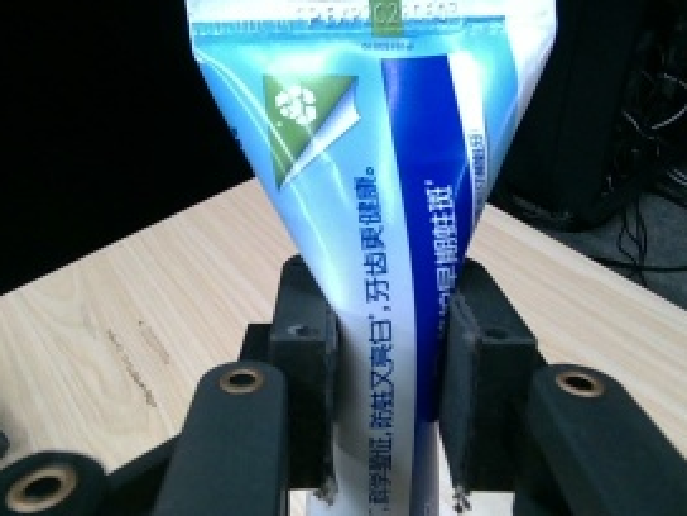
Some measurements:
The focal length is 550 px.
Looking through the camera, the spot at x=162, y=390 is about 38.2 cm away.
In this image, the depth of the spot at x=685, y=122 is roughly 152.2 cm.
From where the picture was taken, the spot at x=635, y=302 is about 41.1 cm away.
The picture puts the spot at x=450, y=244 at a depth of 8.3 cm.
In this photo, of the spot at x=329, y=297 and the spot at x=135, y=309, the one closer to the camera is the spot at x=329, y=297.
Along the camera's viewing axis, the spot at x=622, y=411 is 6.5 cm out.
